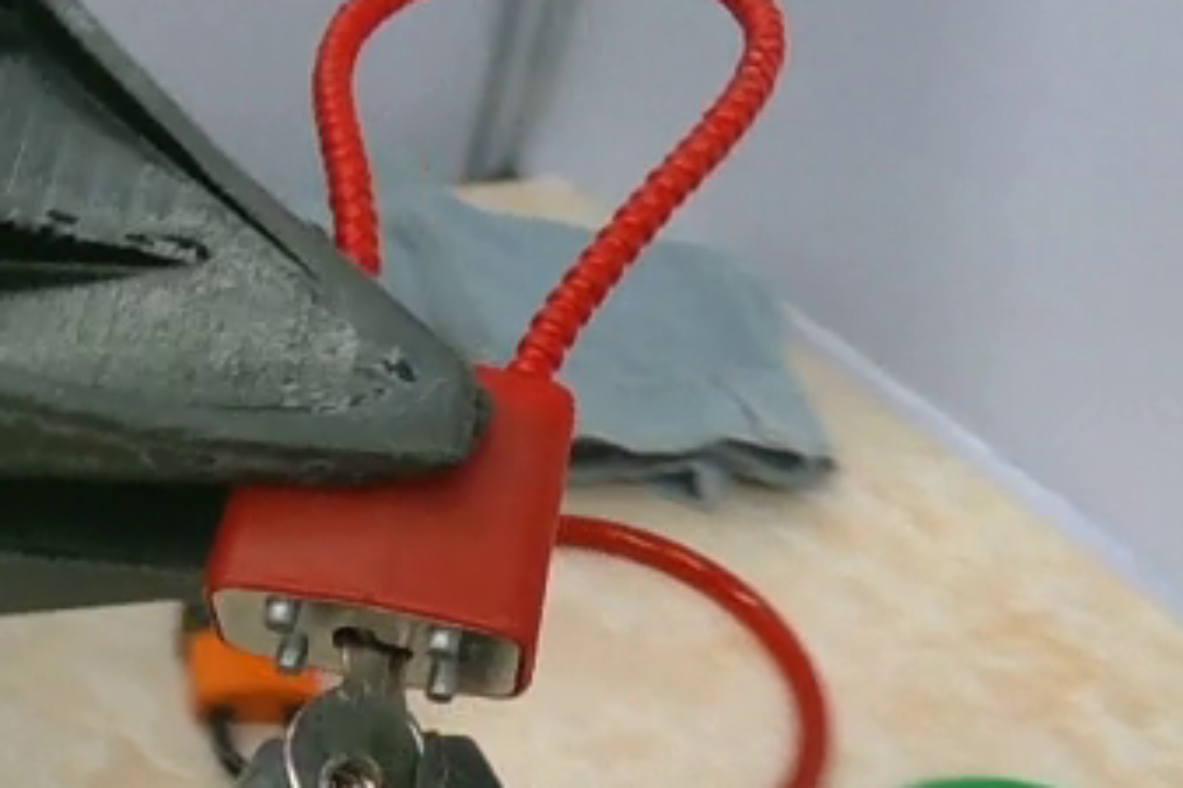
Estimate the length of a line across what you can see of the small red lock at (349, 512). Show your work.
Physical span ≈ 3.1 cm
Opposite edges: (236, 493), (550, 548)
Span in pixels = sqrt((550 - 236)^2 + (548 - 493)^2) = 319 px
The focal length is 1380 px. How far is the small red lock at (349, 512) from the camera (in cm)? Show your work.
Distance = focal length * physical span / span in pixels = 1380 * 3.1 / 319 = 13.4 cm
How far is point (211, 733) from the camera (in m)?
0.438
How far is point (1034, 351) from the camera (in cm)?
64.9
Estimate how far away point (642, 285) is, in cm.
70.8
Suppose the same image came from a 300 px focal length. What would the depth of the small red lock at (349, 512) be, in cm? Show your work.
Distance = focal length * physical span / span in pixels = 300 * 3.1 / 319 = 2.9 cm
